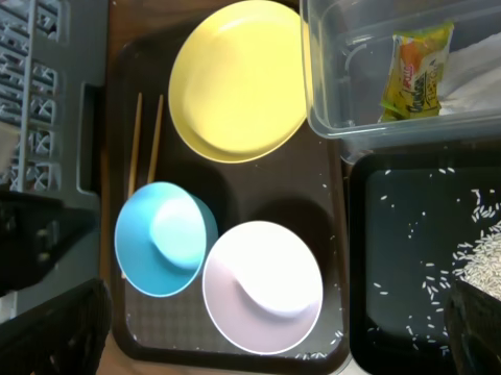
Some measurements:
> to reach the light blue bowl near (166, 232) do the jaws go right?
No
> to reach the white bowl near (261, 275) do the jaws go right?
No
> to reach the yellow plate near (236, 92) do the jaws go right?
No
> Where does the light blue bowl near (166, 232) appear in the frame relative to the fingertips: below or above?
In the frame, the light blue bowl near (166, 232) is above the fingertips.
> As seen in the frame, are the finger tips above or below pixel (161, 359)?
In the frame, the finger tips are above pixel (161, 359).
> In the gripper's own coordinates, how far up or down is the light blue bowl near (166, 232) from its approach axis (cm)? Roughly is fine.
Move 15 centimeters down.
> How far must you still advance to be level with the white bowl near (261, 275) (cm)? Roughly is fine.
Still 21 centimeters.
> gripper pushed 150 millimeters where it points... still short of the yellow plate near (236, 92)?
Yes
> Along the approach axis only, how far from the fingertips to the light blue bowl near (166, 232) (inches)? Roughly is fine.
11 inches more.
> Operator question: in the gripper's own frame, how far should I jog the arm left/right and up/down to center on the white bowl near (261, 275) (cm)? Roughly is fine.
Shift 1 centimeter left and 16 centimeters down.
